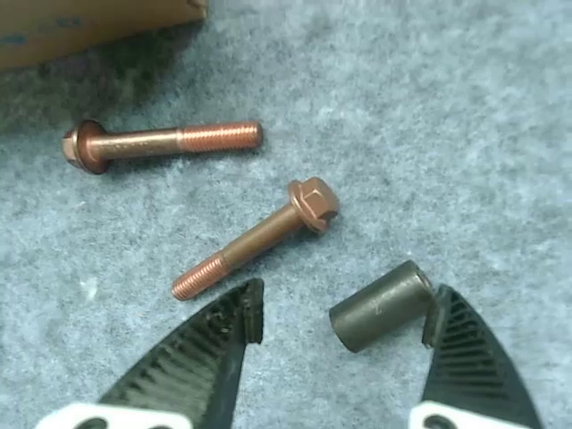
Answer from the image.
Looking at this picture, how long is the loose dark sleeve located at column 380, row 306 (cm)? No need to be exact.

3 cm

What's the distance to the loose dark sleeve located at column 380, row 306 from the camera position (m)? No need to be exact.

0.13 m

